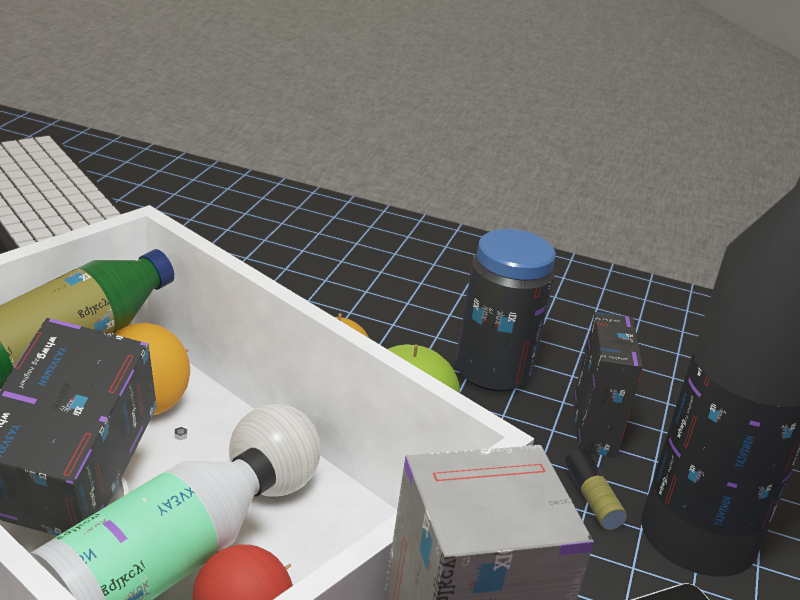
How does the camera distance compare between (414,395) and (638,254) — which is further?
(638,254)

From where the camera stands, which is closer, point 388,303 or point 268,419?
point 268,419

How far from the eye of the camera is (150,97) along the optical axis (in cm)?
304.8

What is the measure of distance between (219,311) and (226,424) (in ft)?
0.296

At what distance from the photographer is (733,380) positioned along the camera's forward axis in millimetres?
685

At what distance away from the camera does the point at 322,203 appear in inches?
46.97

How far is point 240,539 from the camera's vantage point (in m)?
0.736

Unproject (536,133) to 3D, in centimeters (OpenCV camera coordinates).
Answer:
(40.7, -49.7, 315.4)

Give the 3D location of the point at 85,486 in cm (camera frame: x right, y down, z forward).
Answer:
(-19.3, 11.4, 64.9)

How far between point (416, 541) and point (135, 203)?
71.9cm

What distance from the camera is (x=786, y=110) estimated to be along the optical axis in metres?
3.589

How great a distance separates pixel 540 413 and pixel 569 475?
0.259 feet

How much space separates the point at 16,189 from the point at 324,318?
494mm

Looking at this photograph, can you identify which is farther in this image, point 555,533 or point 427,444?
point 427,444

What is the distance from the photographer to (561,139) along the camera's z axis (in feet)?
10.289

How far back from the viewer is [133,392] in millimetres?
697

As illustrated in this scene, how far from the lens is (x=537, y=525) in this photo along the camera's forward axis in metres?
0.506
